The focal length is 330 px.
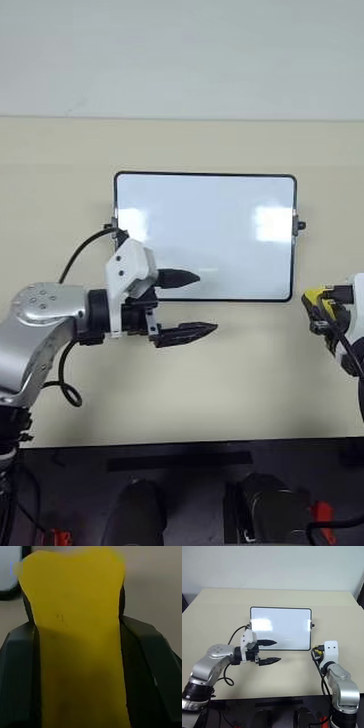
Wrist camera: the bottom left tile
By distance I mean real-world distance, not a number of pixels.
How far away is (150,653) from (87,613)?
0.023 metres

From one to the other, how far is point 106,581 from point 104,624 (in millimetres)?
13

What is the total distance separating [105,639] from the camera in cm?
9.2

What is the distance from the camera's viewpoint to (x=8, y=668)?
71 mm

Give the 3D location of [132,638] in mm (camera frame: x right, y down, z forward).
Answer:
(10, 0, 85)

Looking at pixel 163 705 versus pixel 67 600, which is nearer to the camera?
pixel 163 705

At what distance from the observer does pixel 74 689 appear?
8.8 cm

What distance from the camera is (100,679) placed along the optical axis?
8.9 cm

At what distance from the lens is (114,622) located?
0.094 metres

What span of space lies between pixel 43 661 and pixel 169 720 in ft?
0.120

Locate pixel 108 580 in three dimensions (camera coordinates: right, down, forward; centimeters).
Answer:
(0.5, -1.7, 9.7)

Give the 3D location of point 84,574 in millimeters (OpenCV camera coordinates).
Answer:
(-2, -18, 95)

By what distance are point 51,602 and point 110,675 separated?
0.084 feet

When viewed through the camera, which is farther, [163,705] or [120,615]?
[120,615]

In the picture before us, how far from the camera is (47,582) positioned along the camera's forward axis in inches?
3.66

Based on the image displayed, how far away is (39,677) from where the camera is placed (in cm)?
8.2

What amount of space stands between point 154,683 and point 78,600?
0.034m

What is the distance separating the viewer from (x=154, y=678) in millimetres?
71

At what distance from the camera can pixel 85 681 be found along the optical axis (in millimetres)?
89
